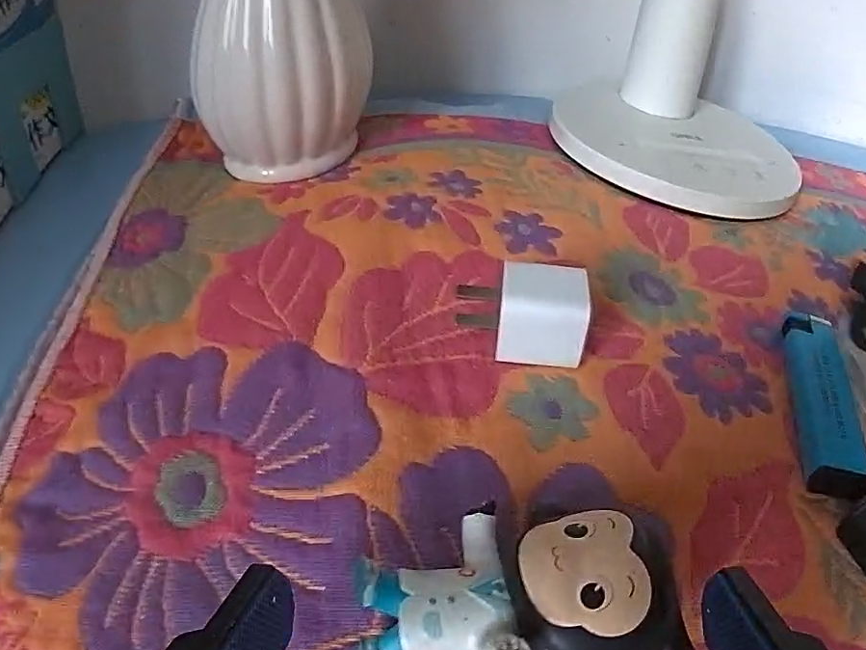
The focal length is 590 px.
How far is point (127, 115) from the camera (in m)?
0.345
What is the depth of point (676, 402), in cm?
19.4
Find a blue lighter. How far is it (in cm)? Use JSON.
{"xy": [833, 448], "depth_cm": 17.2}
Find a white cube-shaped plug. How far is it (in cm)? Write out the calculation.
Pixel: (544, 300)
Opposite edges: (541, 364), (548, 264)
Size in the image = √((548 − 541)² + (364 − 264)²) = 100 px
Physical size ≈ 3.3 cm
Distance = focal length × physical size / size in the image = 590 × 3.3 / 100 = 19.5 cm
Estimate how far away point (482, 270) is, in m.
0.226
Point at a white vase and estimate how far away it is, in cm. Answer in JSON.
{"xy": [282, 40], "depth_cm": 20.9}
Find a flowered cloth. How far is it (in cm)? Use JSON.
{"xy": [266, 379], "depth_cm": 17.8}
